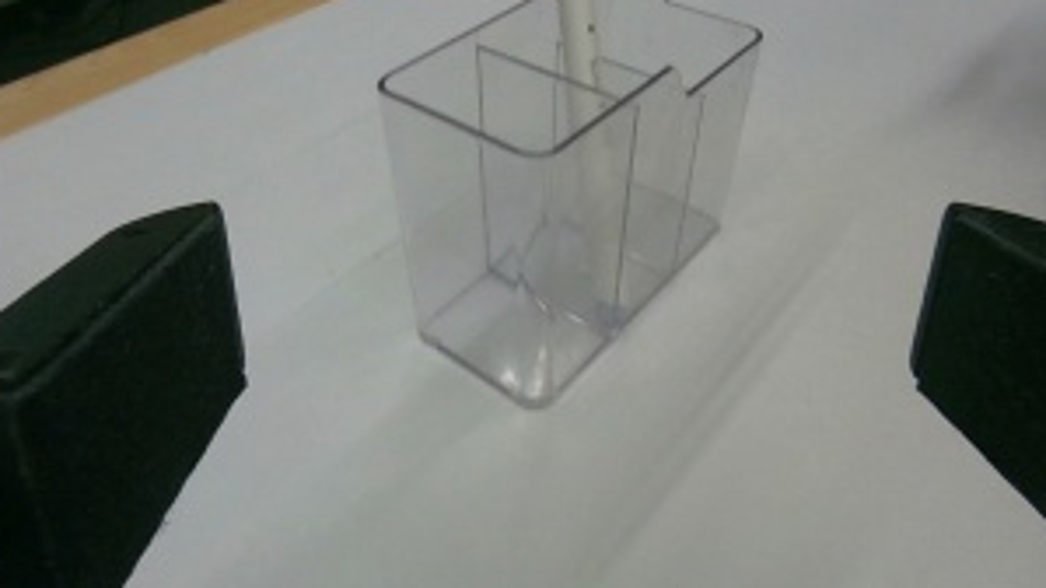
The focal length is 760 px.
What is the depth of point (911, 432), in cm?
24.9
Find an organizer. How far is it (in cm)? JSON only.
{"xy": [561, 176], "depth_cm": 20.1}
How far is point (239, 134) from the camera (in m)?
0.389
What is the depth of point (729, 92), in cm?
26.2
